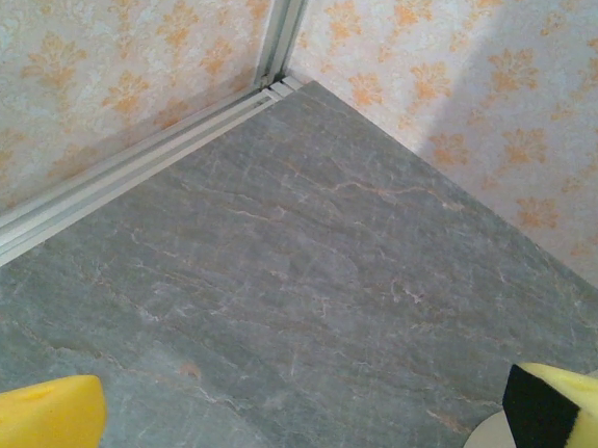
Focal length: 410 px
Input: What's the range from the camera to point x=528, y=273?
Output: Approximately 20.4 in.
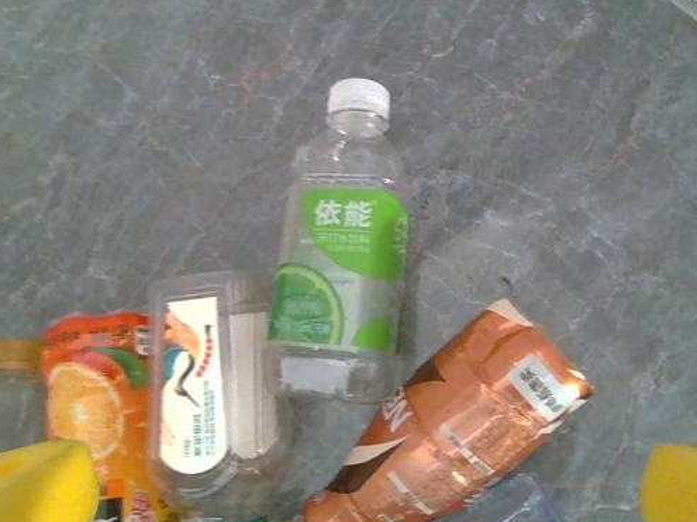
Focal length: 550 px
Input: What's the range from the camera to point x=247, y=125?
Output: Approximately 13.5 in.
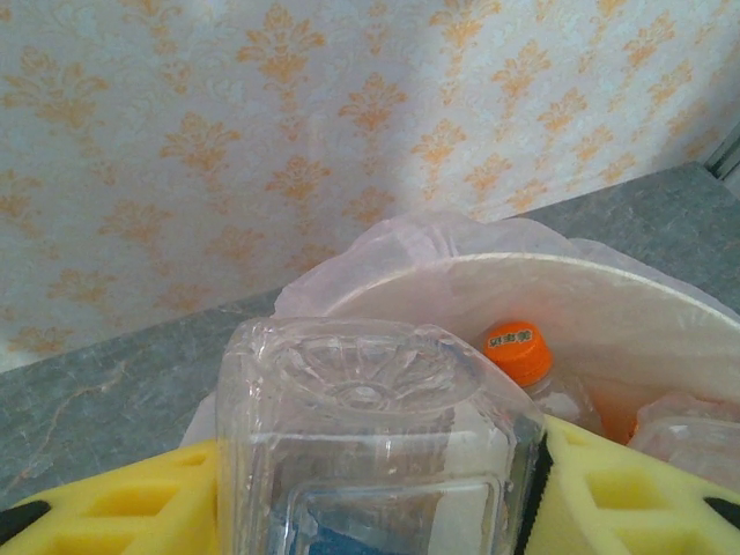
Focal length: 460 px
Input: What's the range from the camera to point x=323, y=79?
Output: Approximately 13.3 in.
